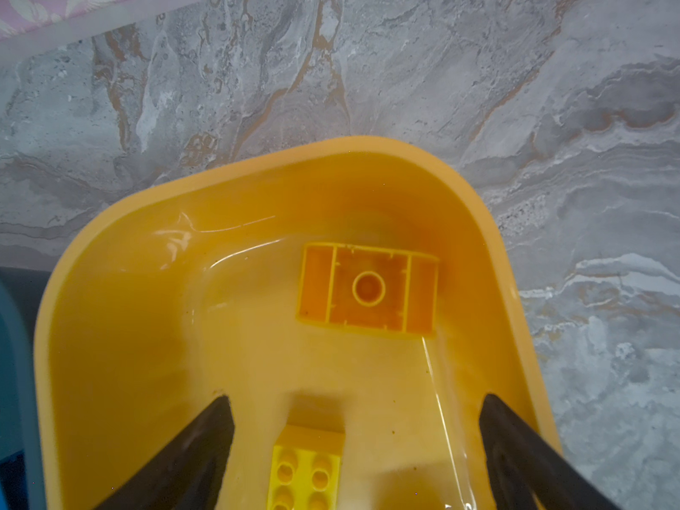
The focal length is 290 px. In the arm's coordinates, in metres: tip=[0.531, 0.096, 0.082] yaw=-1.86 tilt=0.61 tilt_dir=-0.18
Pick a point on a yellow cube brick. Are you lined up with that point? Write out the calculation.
Yellow cube brick: at (307, 452)
Spot straight below the gripper: (359, 366)
Error right in the image ≈ -0.023 m
Error up in the image ≈ -0.032 m
Image right, in the arm's axes = (cos(yaw), sin(yaw)) = (cos(-1.86), sin(-1.86)) = (-0.285, -0.958)
Image up, in the arm's axes = (-sin(yaw), cos(yaw)) = (0.958, -0.285)
Move = error right * image right + error up * image up = -0.023 * (-0.285, -0.958) + (-0.032) * (0.958, -0.285) = (-0.024, 0.031) m
Goal = tip + move = (0.531, 0.096) + (-0.024, 0.031) = (0.507, 0.127) m
Distance to move = sqrt((-0.024)^2 + 0.031^2) = 0.039 m
Lined up (within 0.02 m)? 0.039 >= 0.02, so no
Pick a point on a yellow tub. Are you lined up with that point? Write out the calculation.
Yellow tub: at (168, 324)
Spot straight below the gripper: (359, 366)
Error right in the image ≈ -0.097 m
Error up in the image ≈ 0.021 m
Image right, in the arm's axes = (cos(yaw), sin(yaw)) = (cos(-1.86), sin(-1.86)) = (-0.285, -0.958)
Image up, in the arm's axes = (-sin(yaw), cos(yaw)) = (0.958, -0.285)
Move = error right * image right + error up * image up = -0.097 * (-0.285, -0.958) + 0.021 * (0.958, -0.285) = (0.048, 0.087) m
Goal = tip + move = (0.531, 0.096) + (0.048, 0.087) = (0.579, 0.183) m
Distance to move = sqrt(0.048^2 + 0.087^2) = 0.099 m
Lined up (within 0.02 m)? 0.099 >= 0.02, so no
